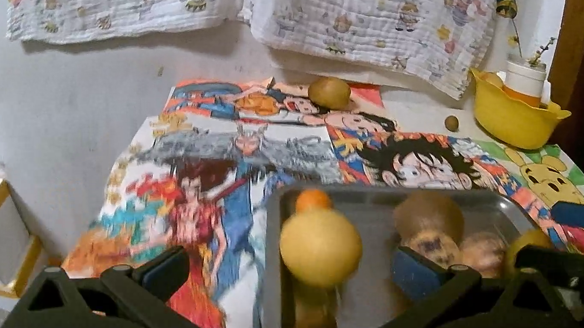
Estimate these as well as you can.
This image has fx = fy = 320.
Scrolling through this picture from its upper end, which of the round fruit at pixel (312, 198) or the big yellow fruit at pixel (321, 248) do you come across first? Answer in JSON.
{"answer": "the round fruit"}
Which of the big yellow fruit at pixel (321, 248) or the round fruit at pixel (312, 198) survives longer if the picture is cropped upward from its bottom? Answer in JSON.
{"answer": "the round fruit"}
To find the yellow bowl at pixel (526, 127) in a copy of this photo rotated 180 degrees, should you look on the left or right? Answer in JSON.
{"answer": "left"}
